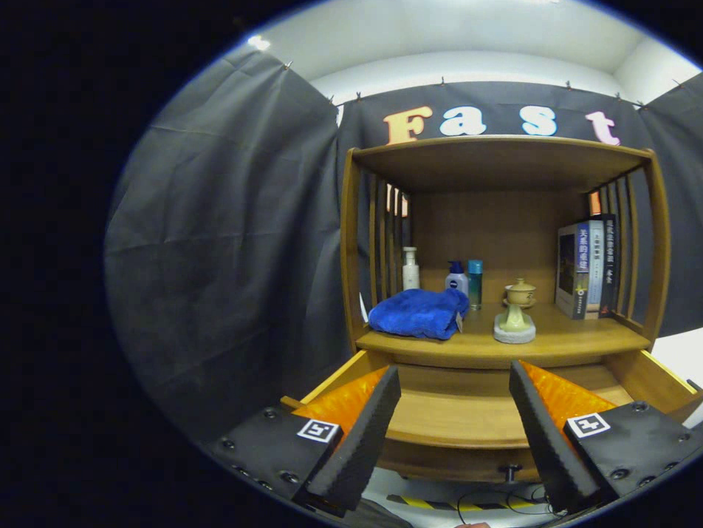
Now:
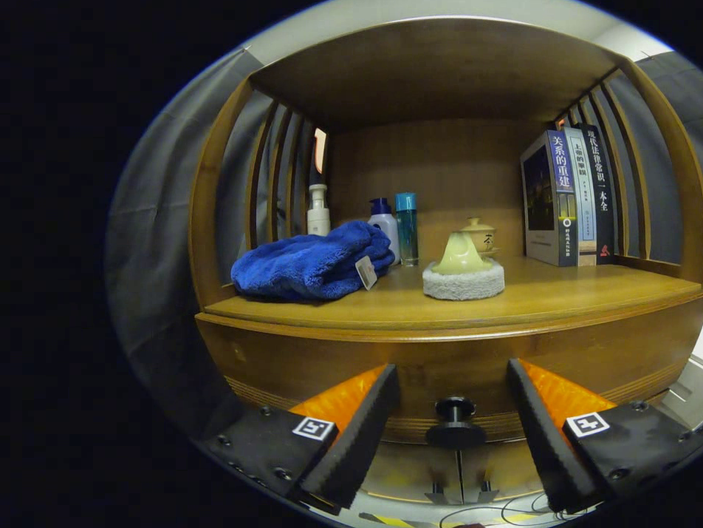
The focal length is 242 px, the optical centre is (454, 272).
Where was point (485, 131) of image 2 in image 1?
[533, 204]
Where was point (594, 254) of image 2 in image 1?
[596, 312]
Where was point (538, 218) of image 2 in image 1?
[564, 283]
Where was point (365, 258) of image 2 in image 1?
[457, 313]
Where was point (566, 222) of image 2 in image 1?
[580, 292]
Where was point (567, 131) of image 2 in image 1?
[591, 223]
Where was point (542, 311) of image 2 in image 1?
[550, 353]
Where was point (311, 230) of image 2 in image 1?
[407, 281]
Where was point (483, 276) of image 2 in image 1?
[524, 333]
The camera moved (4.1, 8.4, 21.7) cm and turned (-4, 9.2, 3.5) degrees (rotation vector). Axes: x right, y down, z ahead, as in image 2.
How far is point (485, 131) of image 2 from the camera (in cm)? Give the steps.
In image 1: (533, 204)
Lens distortion: too large to triangulate
Depth by eye: about 47.5 cm
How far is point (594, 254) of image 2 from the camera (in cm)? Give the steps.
In image 1: (596, 312)
Lens distortion: too large to triangulate
Depth by eye: about 33.5 cm
